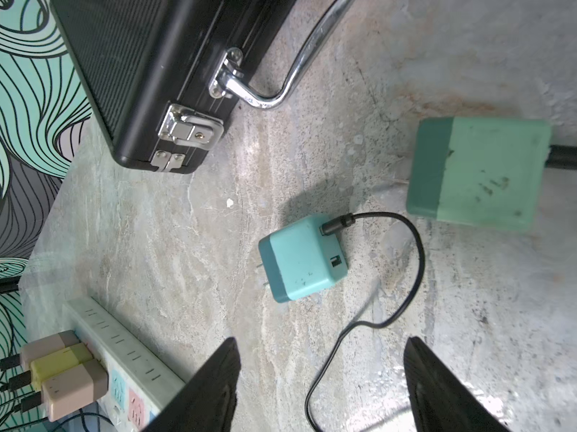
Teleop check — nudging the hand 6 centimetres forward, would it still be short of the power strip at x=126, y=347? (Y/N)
Y

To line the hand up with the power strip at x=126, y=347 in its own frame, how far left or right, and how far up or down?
left by 8.8 inches; down by 6.7 inches

